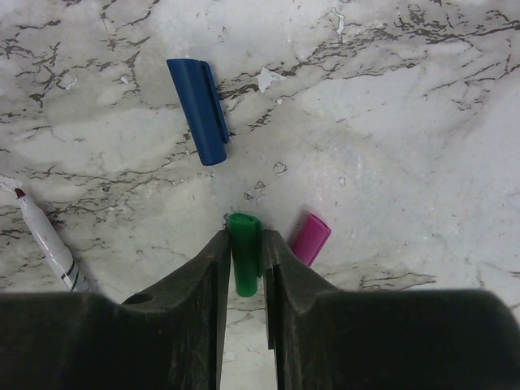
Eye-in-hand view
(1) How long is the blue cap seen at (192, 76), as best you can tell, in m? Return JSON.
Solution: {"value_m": 0.040}
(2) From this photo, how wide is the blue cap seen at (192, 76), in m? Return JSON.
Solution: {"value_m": 0.014}
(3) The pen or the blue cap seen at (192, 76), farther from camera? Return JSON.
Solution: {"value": "pen"}
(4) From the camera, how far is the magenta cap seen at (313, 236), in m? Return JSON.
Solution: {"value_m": 0.148}
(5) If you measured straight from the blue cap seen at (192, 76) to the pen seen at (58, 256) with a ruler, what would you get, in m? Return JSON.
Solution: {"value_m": 0.102}
